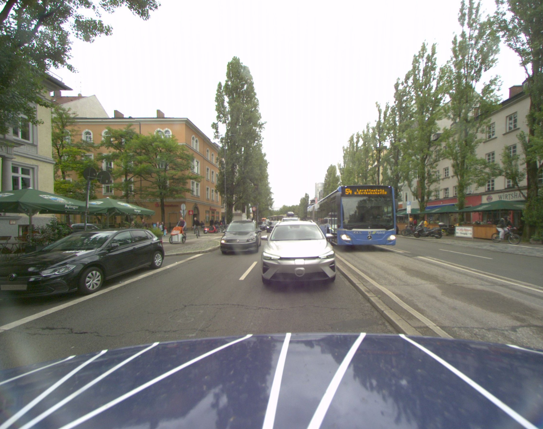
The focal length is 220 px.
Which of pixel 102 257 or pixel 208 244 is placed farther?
pixel 208 244

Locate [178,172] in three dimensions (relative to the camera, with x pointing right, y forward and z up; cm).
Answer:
(-1117, 2814, 501)

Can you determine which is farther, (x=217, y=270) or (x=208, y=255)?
(x=208, y=255)

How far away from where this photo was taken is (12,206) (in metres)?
8.14

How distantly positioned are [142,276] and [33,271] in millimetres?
2970

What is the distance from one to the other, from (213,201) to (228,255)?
37.0 m

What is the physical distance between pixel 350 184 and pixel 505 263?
48302mm

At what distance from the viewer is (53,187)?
53.4 ft

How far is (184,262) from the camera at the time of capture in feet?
31.2

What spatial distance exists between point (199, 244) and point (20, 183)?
10893 mm

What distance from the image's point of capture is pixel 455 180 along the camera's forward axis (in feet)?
93.0

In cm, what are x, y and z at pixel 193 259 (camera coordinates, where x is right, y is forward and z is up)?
(-347, 1028, -205)

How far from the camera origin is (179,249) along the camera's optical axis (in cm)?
1344

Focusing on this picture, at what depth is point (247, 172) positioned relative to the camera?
34.0m

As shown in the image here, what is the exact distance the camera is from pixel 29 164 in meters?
15.0

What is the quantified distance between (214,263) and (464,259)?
411 inches

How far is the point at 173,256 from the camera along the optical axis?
1093 cm

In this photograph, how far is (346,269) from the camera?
6622 mm

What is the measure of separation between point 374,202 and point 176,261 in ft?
30.0

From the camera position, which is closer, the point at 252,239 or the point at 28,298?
the point at 28,298

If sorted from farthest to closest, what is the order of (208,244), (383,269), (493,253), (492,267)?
(208,244) > (493,253) > (492,267) > (383,269)

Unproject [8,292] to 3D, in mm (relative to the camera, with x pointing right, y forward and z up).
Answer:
(-4837, 4460, -1451)

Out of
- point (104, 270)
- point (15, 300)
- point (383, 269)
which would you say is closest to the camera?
point (15, 300)
